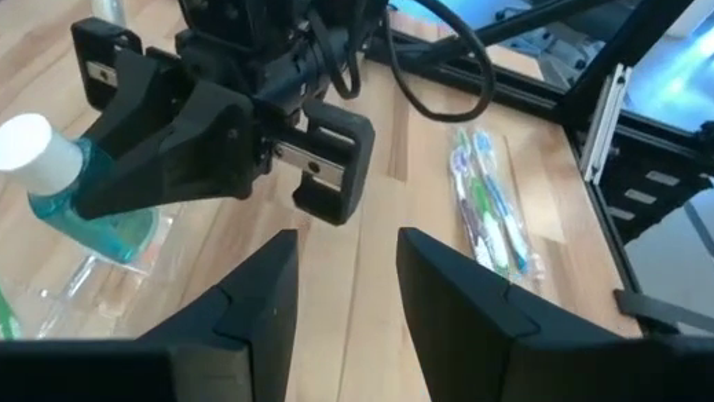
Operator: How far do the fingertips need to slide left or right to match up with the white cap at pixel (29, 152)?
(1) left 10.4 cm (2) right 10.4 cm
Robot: 1
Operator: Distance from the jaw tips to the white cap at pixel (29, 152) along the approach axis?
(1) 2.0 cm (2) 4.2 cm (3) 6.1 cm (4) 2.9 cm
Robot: 2
